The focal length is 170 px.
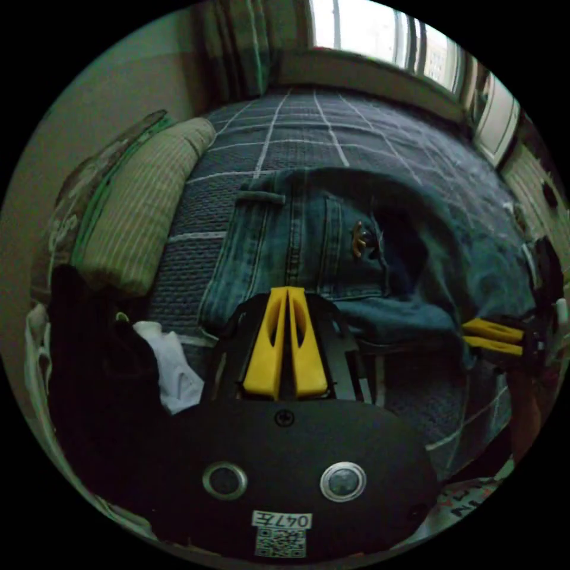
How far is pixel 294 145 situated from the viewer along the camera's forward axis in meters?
0.332

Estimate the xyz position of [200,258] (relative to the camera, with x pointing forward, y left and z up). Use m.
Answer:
(0.225, 0.129, 0.046)

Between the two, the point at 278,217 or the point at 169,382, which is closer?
the point at 169,382

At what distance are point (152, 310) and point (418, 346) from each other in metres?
0.355

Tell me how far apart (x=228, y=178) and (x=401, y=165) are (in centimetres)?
42.7

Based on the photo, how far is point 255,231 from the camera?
19.7 centimetres

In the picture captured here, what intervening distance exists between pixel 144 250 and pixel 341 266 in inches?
9.99

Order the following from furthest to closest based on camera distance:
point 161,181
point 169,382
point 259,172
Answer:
point 259,172 → point 161,181 → point 169,382

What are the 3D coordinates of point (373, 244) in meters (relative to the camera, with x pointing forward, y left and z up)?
(0.189, -0.107, 0.056)

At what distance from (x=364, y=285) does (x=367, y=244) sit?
0.052 m

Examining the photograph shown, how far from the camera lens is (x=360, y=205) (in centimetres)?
20.7

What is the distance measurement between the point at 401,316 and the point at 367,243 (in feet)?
0.317

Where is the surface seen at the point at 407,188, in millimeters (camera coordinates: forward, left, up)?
(175, -167, 142)

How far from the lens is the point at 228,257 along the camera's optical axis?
0.183 metres

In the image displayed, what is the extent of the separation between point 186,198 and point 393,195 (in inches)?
14.51

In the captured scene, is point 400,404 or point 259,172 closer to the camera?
point 400,404

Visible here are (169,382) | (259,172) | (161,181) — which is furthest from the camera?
(259,172)

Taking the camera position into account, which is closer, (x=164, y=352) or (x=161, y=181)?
(x=164, y=352)

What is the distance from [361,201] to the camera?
8.05 inches

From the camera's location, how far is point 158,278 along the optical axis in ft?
0.710

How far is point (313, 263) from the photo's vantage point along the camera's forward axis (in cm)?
18.8

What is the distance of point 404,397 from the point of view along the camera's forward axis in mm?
154

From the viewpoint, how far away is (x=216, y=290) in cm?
16.3
